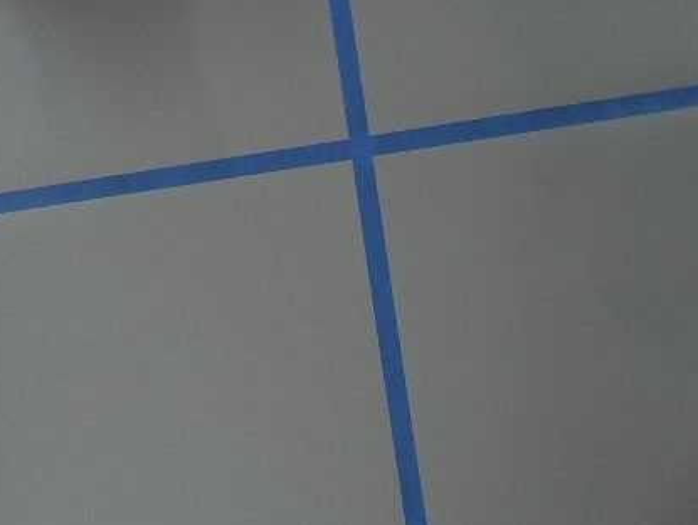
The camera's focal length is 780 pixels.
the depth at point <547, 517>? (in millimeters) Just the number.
371
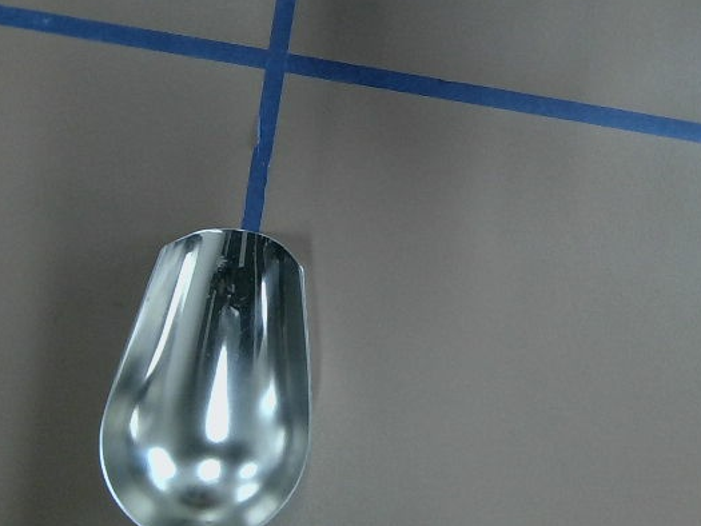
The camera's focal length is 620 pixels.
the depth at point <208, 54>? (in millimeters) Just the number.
316
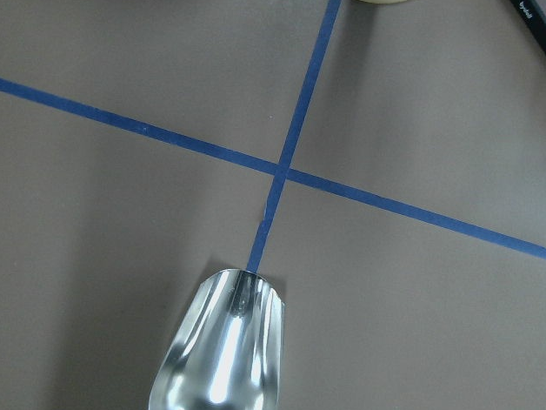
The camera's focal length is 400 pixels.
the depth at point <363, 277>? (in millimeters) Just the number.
351
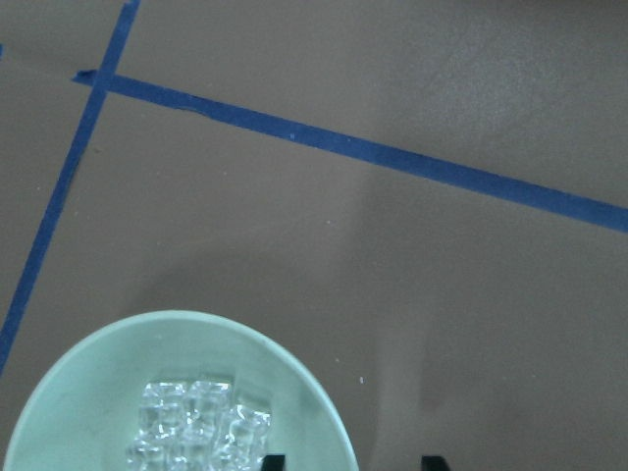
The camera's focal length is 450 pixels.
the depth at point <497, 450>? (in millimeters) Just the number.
189
